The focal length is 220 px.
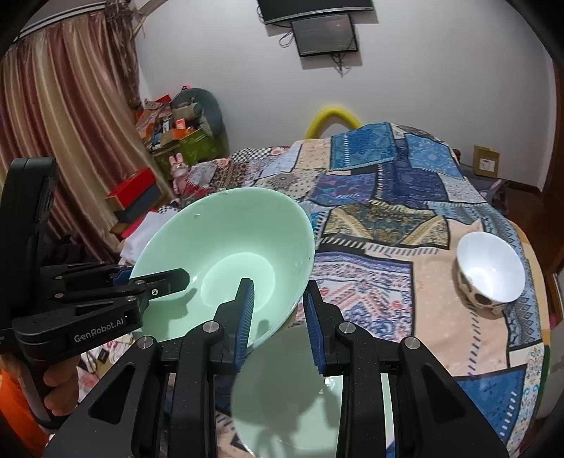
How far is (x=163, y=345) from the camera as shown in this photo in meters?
0.070

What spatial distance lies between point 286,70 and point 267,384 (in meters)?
1.624

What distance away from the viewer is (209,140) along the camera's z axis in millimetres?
1552

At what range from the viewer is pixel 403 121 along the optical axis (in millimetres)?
1160

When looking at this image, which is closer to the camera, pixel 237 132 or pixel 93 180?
pixel 93 180

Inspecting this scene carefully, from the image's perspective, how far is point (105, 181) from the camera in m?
1.224

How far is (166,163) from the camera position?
4.881 feet

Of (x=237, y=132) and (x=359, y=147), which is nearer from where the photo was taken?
(x=359, y=147)

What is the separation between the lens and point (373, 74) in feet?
3.333

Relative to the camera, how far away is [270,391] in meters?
0.198

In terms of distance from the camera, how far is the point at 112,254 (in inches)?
52.18

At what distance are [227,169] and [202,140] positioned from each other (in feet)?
2.243

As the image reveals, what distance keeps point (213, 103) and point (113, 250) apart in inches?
53.41

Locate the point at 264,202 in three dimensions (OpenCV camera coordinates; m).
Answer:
(-0.008, -0.025, 0.169)

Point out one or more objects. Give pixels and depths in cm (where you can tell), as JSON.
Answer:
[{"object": "large mint-green bowl", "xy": [225, 246], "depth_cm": 18.7}, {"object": "curtain", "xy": [63, 116]}, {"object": "patchwork-covered table", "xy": [387, 218], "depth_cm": 35.3}]

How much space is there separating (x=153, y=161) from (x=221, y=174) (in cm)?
88.7

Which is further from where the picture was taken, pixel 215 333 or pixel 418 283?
pixel 418 283

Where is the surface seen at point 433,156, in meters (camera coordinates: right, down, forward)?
(0.517, -0.253, 0.543)
